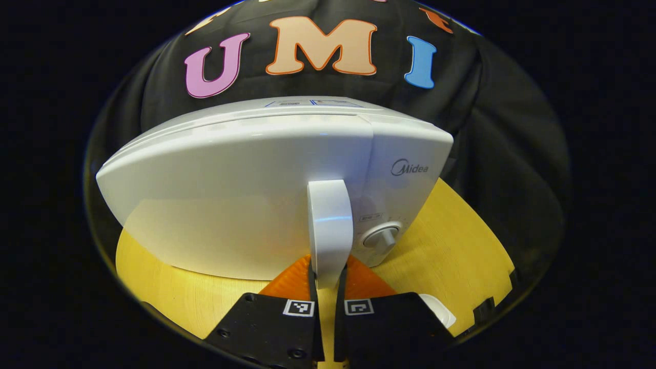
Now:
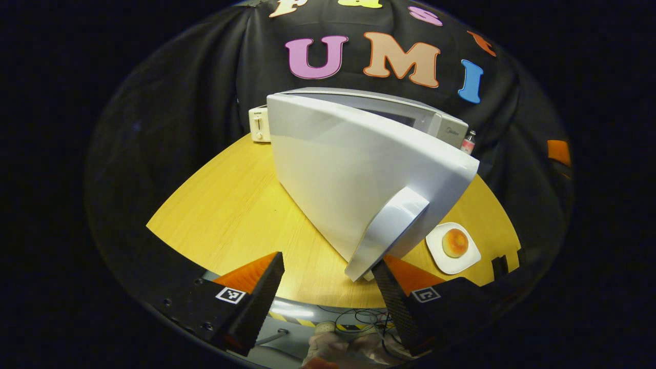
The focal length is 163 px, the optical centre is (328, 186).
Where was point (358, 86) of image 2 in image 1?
[265, 93]
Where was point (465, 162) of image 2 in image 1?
moved
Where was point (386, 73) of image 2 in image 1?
[299, 65]
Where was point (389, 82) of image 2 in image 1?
[305, 79]
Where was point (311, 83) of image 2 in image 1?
[210, 103]
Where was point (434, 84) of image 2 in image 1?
[370, 70]
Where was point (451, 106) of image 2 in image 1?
[396, 95]
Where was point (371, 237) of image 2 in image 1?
moved
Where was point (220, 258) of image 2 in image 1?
out of view
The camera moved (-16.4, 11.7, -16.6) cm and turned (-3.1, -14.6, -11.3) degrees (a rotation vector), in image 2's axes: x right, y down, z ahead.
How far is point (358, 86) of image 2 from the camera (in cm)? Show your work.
In image 1: (265, 93)
Lens distortion: too large to triangulate
Estimated depth ≈ 59.8 cm
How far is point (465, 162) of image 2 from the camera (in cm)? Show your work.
In image 1: it moved, so can't triangulate
Estimated depth ≈ 6.9 cm
